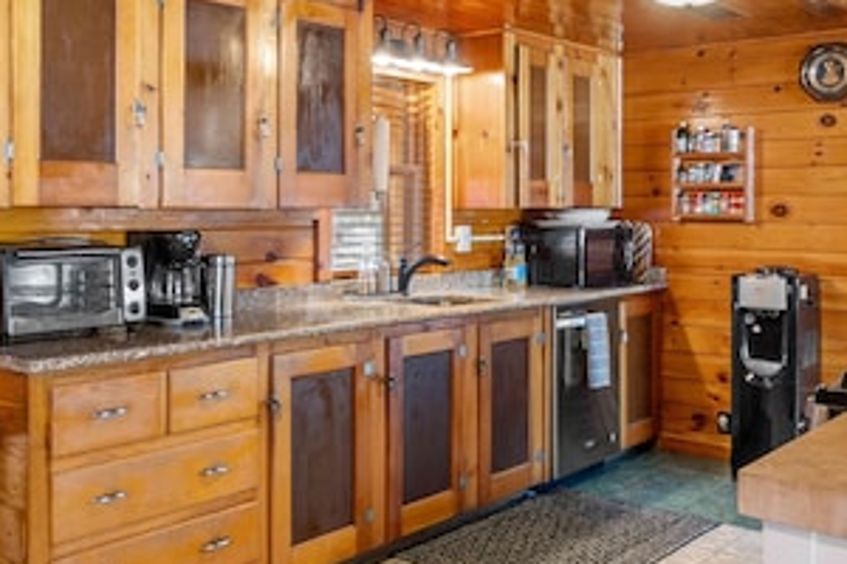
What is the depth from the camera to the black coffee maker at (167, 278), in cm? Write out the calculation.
Edges: (167, 231), (167, 323)
Real size across the line of sight ~ 31.0 cm
Size in pixels = 323 - 231 = 92 px
Focal length ~ 1000 px
Distance = focal length * real size / size in pixels = 1000 * 31.0 / 92 = 337.0 cm
